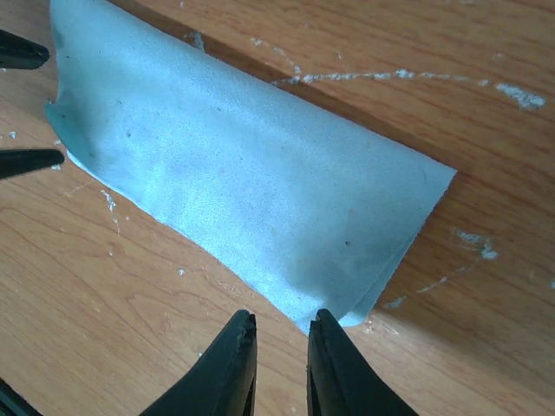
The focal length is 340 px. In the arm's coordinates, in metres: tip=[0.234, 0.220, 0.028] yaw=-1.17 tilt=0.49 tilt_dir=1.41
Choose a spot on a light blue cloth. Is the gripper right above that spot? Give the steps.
Light blue cloth: pixel (310, 204)
Going straight down, the gripper lands at: (305, 292)
Error right in the image ≈ 0.002 m
Error up in the image ≈ 0.031 m
Image right, in the arm's axes = (cos(yaw), sin(yaw)) = (cos(-1.17), sin(-1.17)) = (0.390, -0.921)
Image up, in the arm's axes = (-sin(yaw), cos(yaw)) = (0.921, 0.390)
Move = error right * image right + error up * image up = 0.002 * (0.390, -0.921) + 0.031 * (0.921, 0.390) = (0.029, 0.010) m
New position = tip + move = (0.234, 0.220) + (0.029, 0.010) = (0.263, 0.230) m
Distance to move = sqrt(0.029^2 + 0.010^2) = 0.031 m
Lined up (within 0.02 m)? 0.031 >= 0.02, so no
